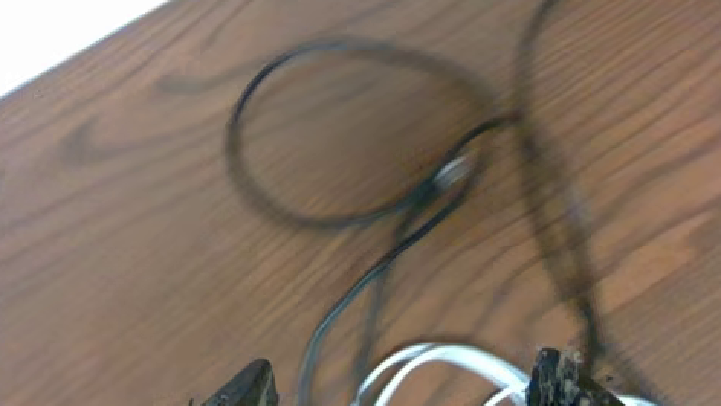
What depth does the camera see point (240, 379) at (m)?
0.083 m
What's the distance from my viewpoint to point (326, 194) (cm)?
30.7 cm
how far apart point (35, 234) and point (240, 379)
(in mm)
322 mm
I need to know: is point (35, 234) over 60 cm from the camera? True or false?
False
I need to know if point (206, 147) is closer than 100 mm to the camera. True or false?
False
